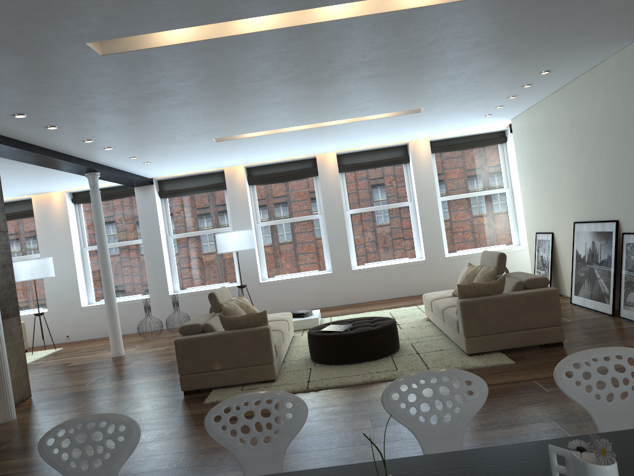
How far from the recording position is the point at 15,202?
11313 millimetres

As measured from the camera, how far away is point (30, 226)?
11.4 metres

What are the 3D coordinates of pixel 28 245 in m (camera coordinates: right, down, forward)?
(-5.98, 0.15, 11.40)

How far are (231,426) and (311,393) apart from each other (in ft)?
9.77

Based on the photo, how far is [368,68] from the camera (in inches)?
211

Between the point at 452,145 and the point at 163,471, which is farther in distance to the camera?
the point at 452,145

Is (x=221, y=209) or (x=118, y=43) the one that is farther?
(x=221, y=209)

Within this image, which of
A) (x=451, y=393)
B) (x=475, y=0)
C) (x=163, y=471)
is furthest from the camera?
(x=475, y=0)

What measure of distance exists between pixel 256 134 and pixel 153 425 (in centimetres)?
451

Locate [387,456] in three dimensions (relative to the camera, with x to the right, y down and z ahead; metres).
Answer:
(0.45, 1.39, 3.50)

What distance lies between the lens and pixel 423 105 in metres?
7.47

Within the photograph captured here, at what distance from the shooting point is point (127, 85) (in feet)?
16.0

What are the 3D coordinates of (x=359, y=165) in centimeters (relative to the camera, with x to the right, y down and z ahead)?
(85, -146, 1100)

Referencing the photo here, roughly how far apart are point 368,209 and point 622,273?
17.8 ft

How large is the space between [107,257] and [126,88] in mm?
4296

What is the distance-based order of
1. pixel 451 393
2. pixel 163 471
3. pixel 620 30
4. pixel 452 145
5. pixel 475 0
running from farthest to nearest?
pixel 452 145 > pixel 620 30 > pixel 475 0 > pixel 163 471 > pixel 451 393

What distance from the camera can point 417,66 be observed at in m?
5.54

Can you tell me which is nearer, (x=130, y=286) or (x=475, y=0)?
(x=475, y=0)

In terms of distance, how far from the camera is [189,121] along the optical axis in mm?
6534

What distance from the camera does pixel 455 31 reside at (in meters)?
4.64

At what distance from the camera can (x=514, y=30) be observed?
15.8 ft

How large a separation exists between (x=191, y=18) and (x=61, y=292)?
8.89 m

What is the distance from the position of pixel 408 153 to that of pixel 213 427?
367 inches
